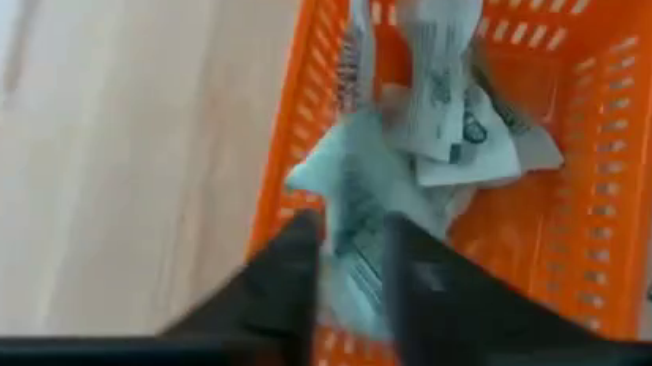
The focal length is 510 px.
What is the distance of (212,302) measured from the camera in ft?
0.23

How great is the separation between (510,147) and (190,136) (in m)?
0.13

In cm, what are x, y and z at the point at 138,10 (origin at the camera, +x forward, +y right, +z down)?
(22.9, -8.7, -8.0)

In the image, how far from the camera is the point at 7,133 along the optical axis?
9.14 inches

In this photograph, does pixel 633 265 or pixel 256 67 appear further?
pixel 256 67

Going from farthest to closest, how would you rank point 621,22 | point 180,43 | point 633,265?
point 180,43
point 621,22
point 633,265

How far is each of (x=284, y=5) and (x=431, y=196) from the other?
104mm

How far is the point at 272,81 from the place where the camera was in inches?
8.62

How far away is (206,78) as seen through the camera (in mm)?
223

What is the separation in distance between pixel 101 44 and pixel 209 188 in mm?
86

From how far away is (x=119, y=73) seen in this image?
0.748 ft

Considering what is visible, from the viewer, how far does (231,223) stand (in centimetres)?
21.6

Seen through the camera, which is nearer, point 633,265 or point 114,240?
point 633,265

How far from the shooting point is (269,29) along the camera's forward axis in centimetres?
22.0

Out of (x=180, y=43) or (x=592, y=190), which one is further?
(x=180, y=43)

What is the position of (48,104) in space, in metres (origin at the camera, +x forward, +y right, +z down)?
(0.231, -0.129, -0.036)

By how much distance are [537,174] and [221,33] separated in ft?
0.48

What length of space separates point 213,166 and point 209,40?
0.187 feet

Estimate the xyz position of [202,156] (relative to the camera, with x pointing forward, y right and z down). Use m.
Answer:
(0.220, -0.054, -0.011)

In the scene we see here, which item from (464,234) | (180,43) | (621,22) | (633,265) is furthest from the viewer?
(180,43)

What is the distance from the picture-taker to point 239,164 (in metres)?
0.22

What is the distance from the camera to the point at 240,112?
21.9 cm

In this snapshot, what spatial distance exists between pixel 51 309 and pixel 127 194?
2.37 inches
